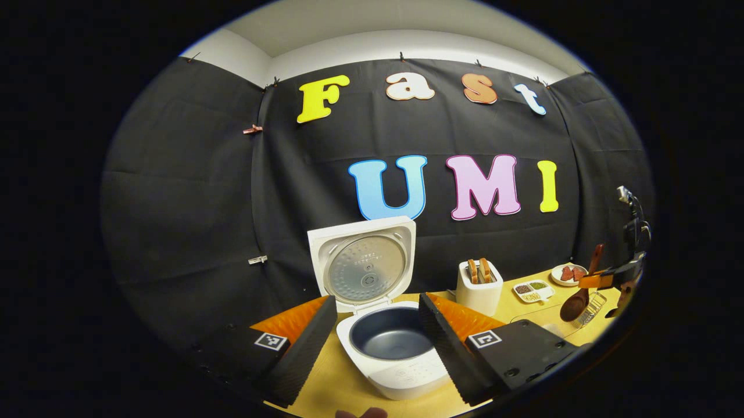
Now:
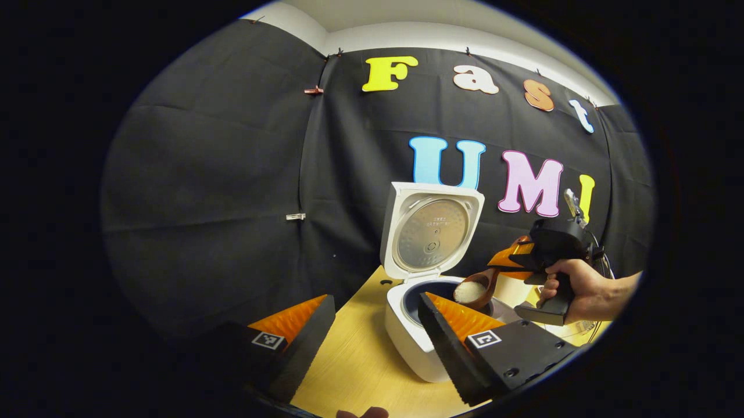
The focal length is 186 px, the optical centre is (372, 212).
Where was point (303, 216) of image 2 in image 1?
[264, 258]
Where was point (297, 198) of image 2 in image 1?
[256, 242]
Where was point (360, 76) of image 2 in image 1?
[294, 106]
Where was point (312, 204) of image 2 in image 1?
[271, 246]
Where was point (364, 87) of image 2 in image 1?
[298, 118]
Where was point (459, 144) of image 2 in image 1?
[399, 161]
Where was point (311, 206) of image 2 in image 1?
[270, 247]
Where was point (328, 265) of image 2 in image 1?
[301, 299]
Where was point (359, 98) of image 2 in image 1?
[295, 131]
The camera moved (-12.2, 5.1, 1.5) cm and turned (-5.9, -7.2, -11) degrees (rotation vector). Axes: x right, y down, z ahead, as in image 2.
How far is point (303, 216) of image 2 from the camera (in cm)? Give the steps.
Same point in image 1: (264, 258)
Lens distortion: too large to triangulate
Depth: about 85.8 cm
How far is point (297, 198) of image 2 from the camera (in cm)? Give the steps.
Same point in image 1: (256, 242)
Lens distortion: too large to triangulate
Depth: about 84.0 cm
